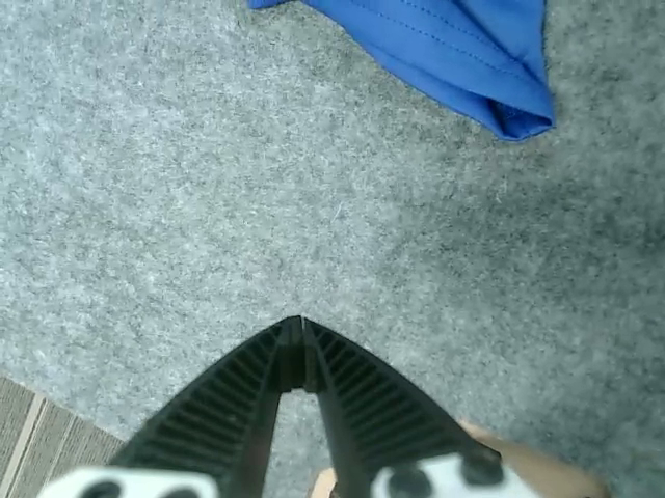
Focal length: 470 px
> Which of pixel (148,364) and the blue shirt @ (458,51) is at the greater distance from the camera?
Pixel (148,364) is deeper.
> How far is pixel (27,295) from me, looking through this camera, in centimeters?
Depth: 23.3 centimeters.
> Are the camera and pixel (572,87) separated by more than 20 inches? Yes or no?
No
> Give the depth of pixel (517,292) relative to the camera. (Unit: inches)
I'd say 7.7 inches.
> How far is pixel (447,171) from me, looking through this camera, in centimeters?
19.4 centimeters from the camera.
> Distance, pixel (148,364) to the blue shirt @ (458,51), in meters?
Roughly 0.194 meters in a straight line.
